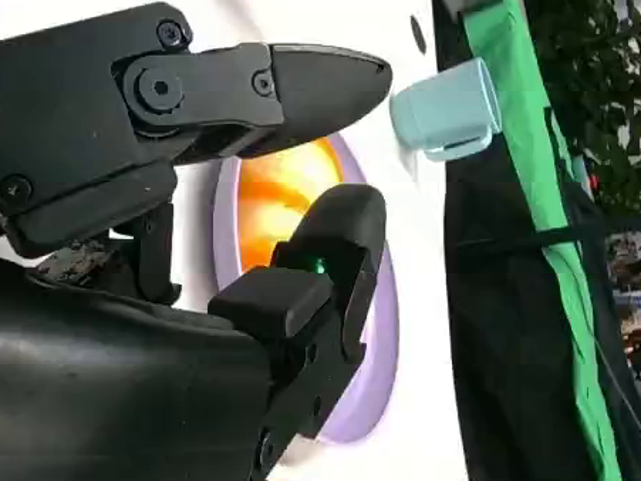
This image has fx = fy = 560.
[request] please estimate depth for the surface at (118, 262)
[reply] 10.0 centimeters
[request] Tell me the distance between the camera and the surface at (374, 133).
[reply] 48.5 centimeters
[request] Tell me: the surface at (287, 377) or the surface at (24, 3), which is nearer the camera?
[reply] The surface at (287, 377)
[request] The surface at (287, 226) is less than 50 centimeters from camera, true? Reply YES or NO.
[reply] YES
[request] How far does the surface at (365, 403) lie from the point of view of this shot?
[reply] 33.4 centimeters
[request] please estimate depth for the surface at (265, 181)
[reply] 28.9 centimeters
[request] What's the length of the vector from the surface at (374, 133) to the surface at (118, 262)?
[reply] 40.6 centimeters
